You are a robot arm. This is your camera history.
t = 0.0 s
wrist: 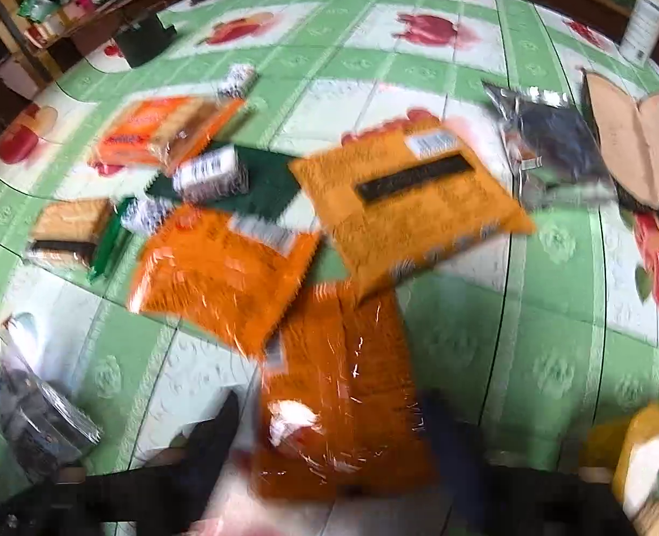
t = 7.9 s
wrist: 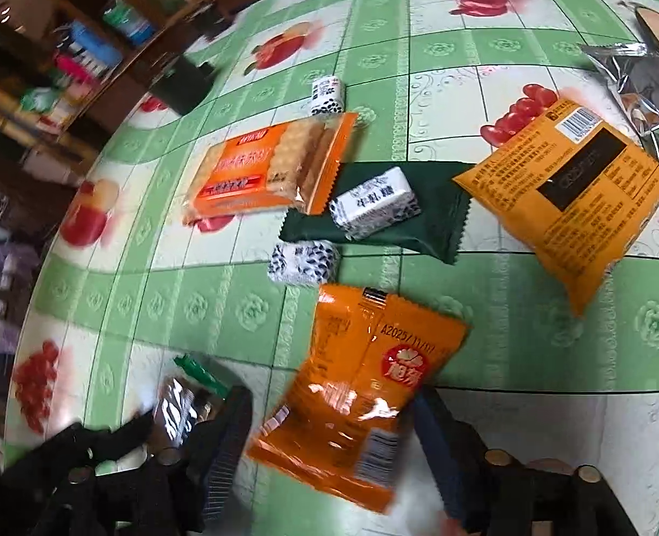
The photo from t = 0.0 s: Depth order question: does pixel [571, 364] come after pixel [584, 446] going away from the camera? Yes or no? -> Yes.
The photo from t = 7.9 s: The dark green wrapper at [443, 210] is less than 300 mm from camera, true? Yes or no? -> Yes.
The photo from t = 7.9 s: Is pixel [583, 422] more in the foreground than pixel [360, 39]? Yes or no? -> Yes.
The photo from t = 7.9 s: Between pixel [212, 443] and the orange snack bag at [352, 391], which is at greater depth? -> orange snack bag at [352, 391]
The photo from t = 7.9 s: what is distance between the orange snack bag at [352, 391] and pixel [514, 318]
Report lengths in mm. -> 73
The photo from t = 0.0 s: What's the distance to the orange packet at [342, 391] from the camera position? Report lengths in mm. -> 110
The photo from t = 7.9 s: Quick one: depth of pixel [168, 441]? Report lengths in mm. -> 149
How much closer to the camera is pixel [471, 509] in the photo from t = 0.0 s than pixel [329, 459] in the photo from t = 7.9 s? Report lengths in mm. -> 55
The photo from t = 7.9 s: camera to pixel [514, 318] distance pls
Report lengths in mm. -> 119
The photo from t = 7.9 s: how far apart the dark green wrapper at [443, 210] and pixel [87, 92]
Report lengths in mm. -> 2019
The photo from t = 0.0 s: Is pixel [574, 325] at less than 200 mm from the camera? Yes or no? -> Yes.
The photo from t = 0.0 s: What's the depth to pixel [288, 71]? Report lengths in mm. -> 229
